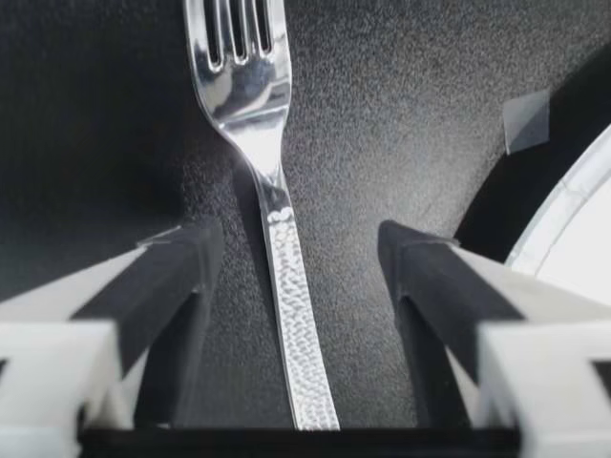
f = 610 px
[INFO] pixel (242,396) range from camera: 20.2 centimetres
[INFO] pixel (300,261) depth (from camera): 18.2 centimetres
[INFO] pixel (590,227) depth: 21.6 centimetres
